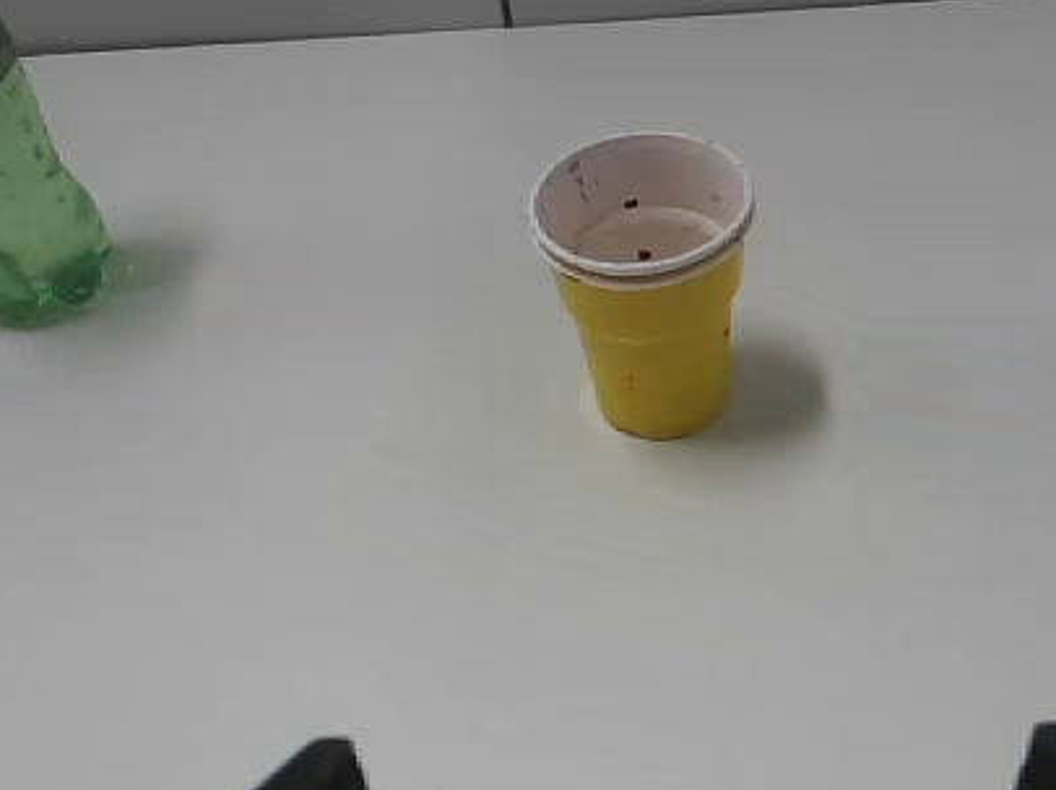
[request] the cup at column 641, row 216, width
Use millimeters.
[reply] 57 mm
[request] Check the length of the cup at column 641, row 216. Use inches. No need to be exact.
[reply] Roughly 4 in at its longest.
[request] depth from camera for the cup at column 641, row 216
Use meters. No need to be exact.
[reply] Its depth is about 0.44 m.
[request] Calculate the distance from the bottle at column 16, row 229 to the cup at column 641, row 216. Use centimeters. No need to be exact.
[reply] 24 cm or so.
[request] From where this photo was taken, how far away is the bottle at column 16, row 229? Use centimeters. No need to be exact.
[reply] Somewhere near 48 cm.
